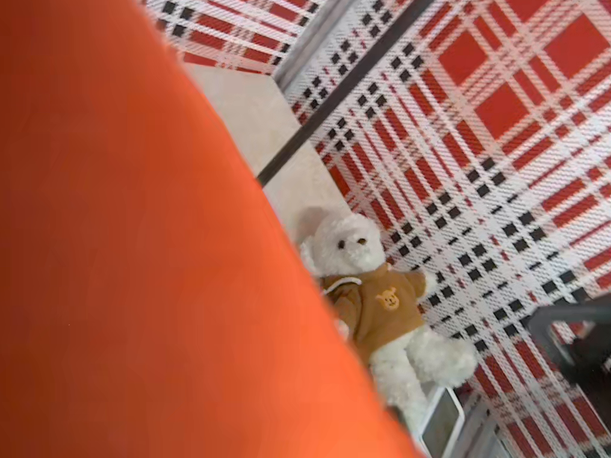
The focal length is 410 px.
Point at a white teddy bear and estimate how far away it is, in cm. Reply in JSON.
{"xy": [408, 356], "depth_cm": 61.8}
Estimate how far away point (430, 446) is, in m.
0.56
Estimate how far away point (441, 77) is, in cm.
74.4
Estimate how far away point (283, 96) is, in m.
0.94
